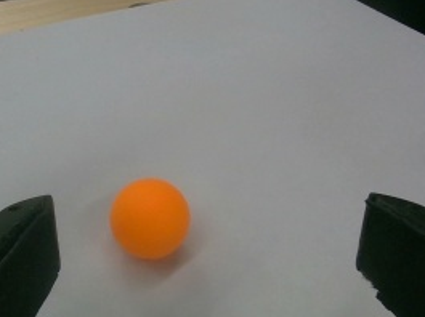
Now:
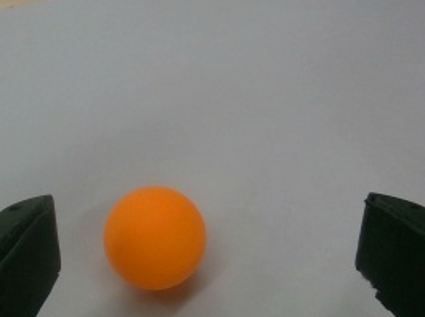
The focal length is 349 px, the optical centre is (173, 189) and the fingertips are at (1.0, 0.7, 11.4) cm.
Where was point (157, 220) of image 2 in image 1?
[152, 205]
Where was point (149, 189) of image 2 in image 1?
[145, 181]
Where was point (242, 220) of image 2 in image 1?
[226, 210]
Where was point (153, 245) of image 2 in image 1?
[148, 225]
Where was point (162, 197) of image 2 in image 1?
[156, 187]
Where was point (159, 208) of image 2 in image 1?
[153, 196]
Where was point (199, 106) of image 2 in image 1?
[189, 114]
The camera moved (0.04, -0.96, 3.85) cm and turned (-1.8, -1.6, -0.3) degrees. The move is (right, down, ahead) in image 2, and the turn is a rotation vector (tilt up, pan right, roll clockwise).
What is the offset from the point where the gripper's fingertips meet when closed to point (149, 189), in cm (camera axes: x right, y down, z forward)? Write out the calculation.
In image 1: (145, 181)
Lens distortion: small
With the camera's turn undone = (145, 181) rotated by (1.8, 1.6, 0.3) degrees = (155, 170)
Parallax in y = 170 - 189 = -19 px
Pixels from centre = 170 - 189 = -19 px
Depth = (focal length × move down - pixels from centre × move ahead) / parallax = (349 × (-0.96) - (-19) × 3.85) / (-19) = (-335.04 - (-73.15)) / (-19) = -261.89 / (-19) = 13.8 cm
Right of the camera = (x - centre x) × depth / focal length = (149 - 173) × 13.8 / 349 = -0.9 cm
Down from the camera = (y - centre y) × depth / focal length = (189 - 189) × 13.8 / 349 = 0.0 cm
From the fingertips = (right, down, depth) - fingertips = (-0.9, 0.0, 13.8) - (1.0, 0.7, 11.4) = (-1.9, -0.7, 2.4) cm
Between the fingers? no
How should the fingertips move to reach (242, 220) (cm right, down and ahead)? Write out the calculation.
In image 1: (226, 210)
Lens distortion: small
With the camera's turn undone = (226, 210) rotated by (1.8, 1.6, 0.3) degrees = (236, 199)
Parallax in y = 199 - 220 = -21 px
Pixels from centre = 199 - 189 = 10 px
Depth = (focal length × move down - pixels from centre × move ahead) / parallax = (349 × (-0.96) - 10 × 3.85) / (-21) = (-335.04 - 38.5) / (-21) = -373.54 / (-21) = 17.8 cm
Right of the camera = (x - centre x) × depth / focal length = (242 - 173) × 17.8 / 349 = 3.5 cm
Down from the camera = (y - centre y) × depth / focal length = (220 - 189) × 17.8 / 349 = 1.6 cm
From the fingertips = (right, down, depth) - fingertips = (3.5, 1.6, 17.8) - (1.0, 0.7, 11.4) = (2.5, 0.9, 6.4) cm
Between the fingers? no
